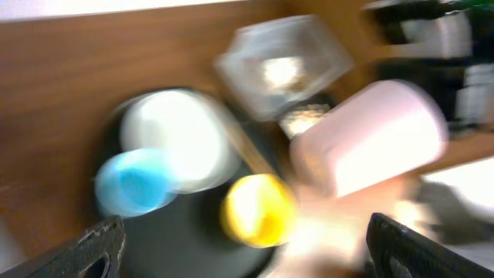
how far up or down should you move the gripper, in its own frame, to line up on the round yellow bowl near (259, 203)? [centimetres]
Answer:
It's 24.3 centimeters down in the gripper's frame.
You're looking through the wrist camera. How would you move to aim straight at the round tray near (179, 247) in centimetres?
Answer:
Slide 10.1 centimeters left and 23.5 centimeters down.
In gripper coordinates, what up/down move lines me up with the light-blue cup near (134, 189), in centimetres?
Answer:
Go 10.9 centimeters down.
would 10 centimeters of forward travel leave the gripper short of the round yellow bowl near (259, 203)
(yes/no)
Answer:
yes
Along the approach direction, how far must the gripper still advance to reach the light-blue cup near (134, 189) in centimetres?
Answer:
16.5 centimeters in the pointing direction.
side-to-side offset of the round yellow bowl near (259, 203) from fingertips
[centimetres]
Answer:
Best guess: 2.3 centimeters right.
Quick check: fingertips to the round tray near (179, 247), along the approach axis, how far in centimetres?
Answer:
19.1 centimeters.
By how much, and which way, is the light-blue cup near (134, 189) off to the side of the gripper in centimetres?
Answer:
13.1 centimeters left, more or less.
